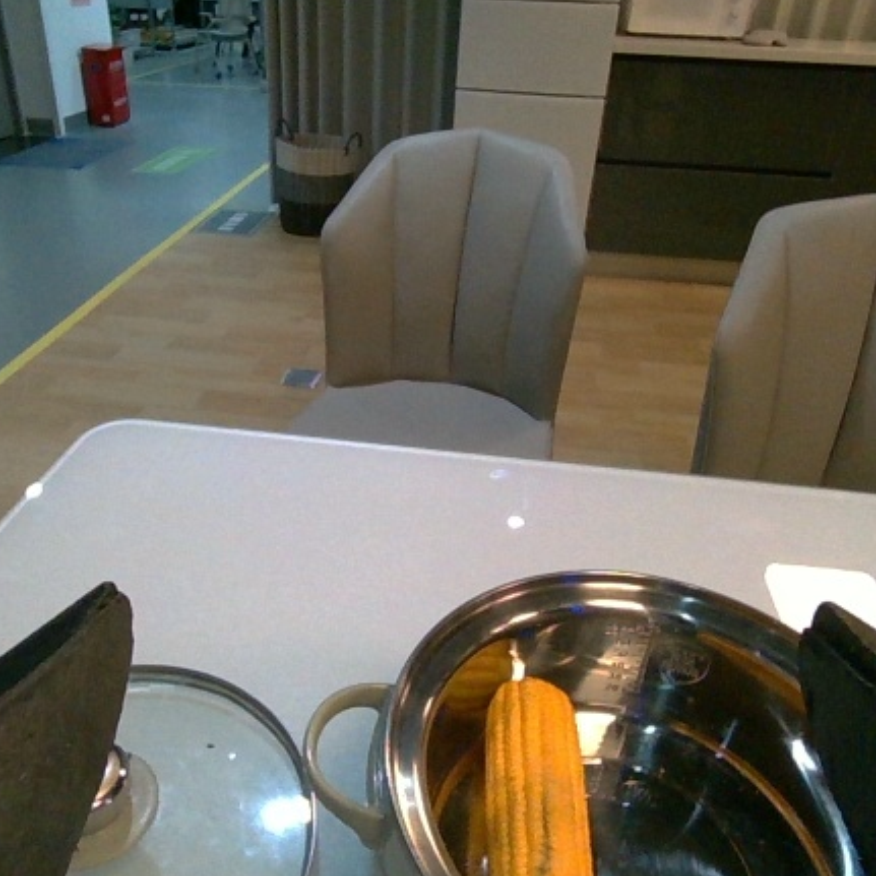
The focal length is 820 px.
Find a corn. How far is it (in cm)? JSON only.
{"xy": [537, 807], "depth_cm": 34.7}
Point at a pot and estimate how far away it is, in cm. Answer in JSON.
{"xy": [718, 824], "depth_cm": 41.5}
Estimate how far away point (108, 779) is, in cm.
41.3
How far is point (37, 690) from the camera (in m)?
0.078
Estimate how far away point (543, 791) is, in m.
0.353
